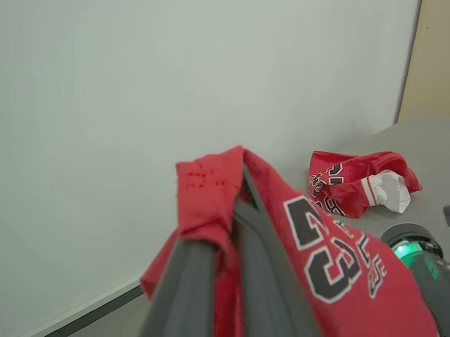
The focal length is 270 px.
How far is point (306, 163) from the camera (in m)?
1.150
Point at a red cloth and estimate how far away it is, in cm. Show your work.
Pixel: (343, 195)
Opposite edges: (364, 212), (365, 155)
Apparent size = √((365 - 364)² + (212 - 155)²) = 57 px
True size ≈ 11.0 cm
Depth = focal length × true size / apparent size = 270 × 11.0 / 57 = 52.1 cm
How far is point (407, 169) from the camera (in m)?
0.514
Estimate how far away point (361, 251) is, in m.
0.122
